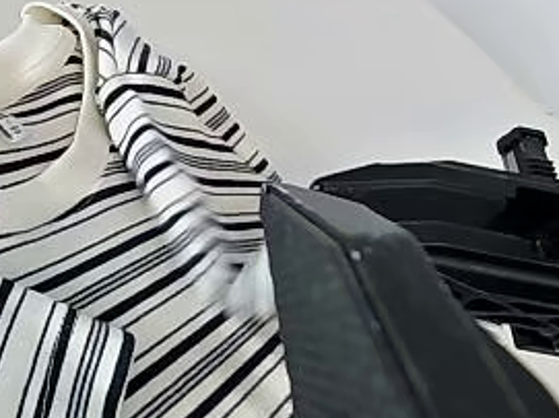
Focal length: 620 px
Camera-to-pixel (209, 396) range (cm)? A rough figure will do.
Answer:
19 cm
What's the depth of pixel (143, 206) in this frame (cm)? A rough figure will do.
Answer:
22 cm
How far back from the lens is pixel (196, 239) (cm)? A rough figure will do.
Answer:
22 cm
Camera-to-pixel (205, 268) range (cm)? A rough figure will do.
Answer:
22 cm
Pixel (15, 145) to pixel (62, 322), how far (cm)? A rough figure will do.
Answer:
7 cm
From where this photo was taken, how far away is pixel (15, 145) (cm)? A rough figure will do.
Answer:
20 cm
